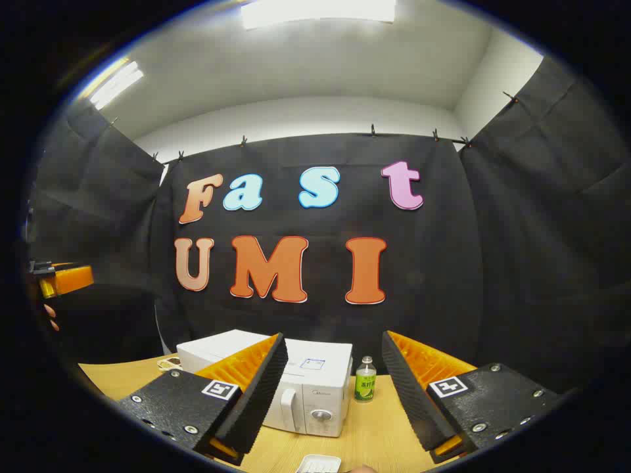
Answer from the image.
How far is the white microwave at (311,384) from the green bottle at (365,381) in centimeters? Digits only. 28
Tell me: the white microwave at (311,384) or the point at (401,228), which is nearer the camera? white microwave at (311,384)
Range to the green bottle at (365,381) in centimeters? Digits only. 46
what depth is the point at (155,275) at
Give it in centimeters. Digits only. 81
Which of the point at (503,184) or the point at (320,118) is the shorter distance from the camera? point at (503,184)
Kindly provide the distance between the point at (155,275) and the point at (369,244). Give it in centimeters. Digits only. 106
